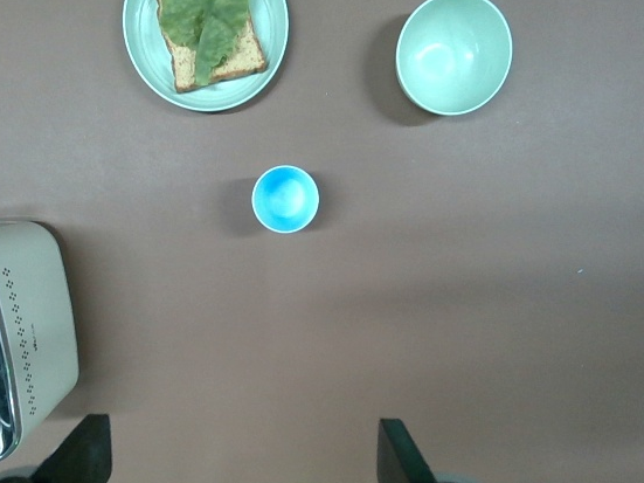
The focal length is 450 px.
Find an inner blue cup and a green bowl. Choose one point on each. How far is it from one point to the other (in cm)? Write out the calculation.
Inner blue cup: at (284, 195), depth ~ 58.6 cm
Green bowl: at (452, 56), depth ~ 56.2 cm
Gap across the image ~ 27.1 cm
Depth gap = 58.6 - 56.2 = 2.4 cm
Straight-line distance = sqrt(gap across the image**2 + depth gap**2) = sqrt(27.1**2 + 2.4**2) = 27.2 cm
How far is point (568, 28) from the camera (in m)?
0.568
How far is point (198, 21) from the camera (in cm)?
53.3
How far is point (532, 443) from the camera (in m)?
0.677
